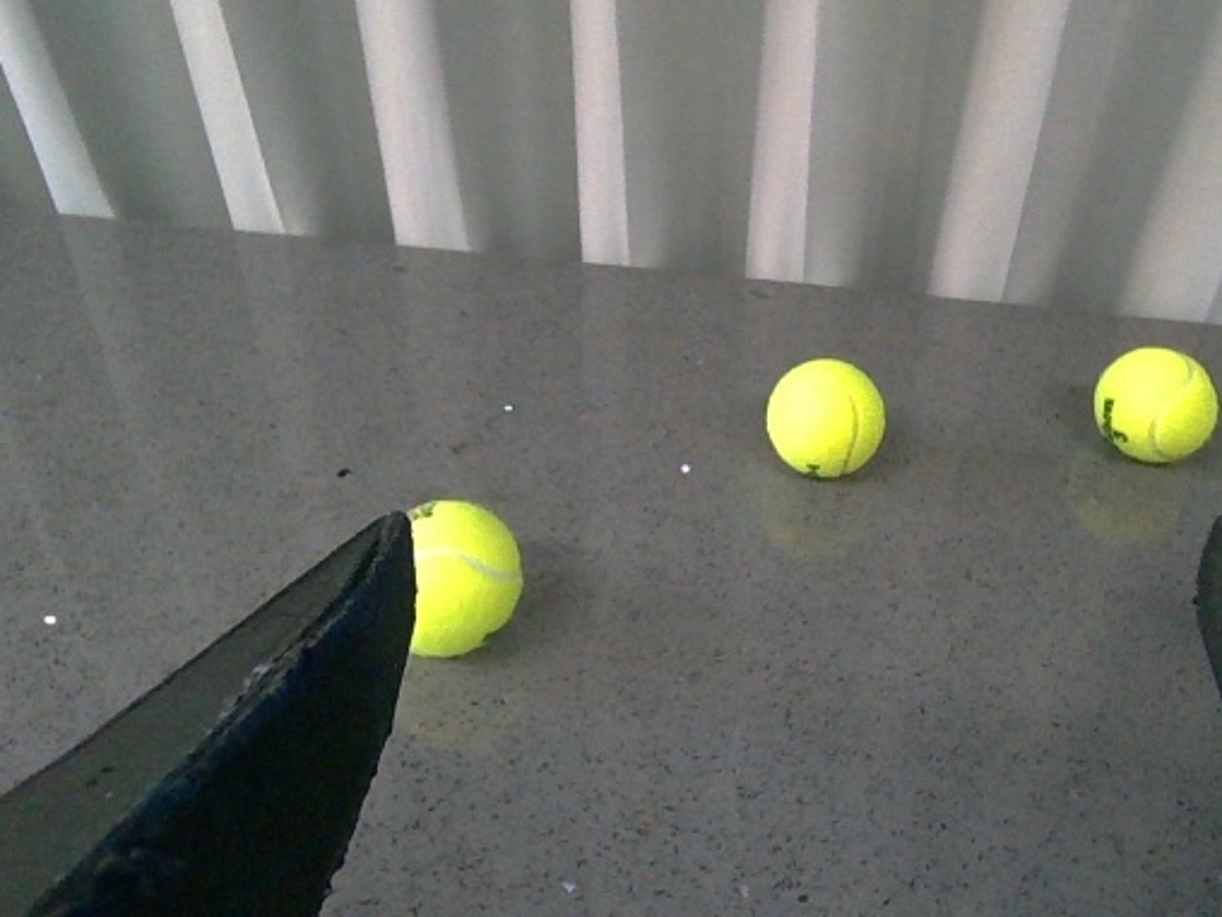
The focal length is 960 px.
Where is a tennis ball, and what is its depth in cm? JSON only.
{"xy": [1158, 405], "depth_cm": 55.4}
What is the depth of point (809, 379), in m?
0.54
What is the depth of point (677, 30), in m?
0.67
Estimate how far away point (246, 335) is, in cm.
66.0
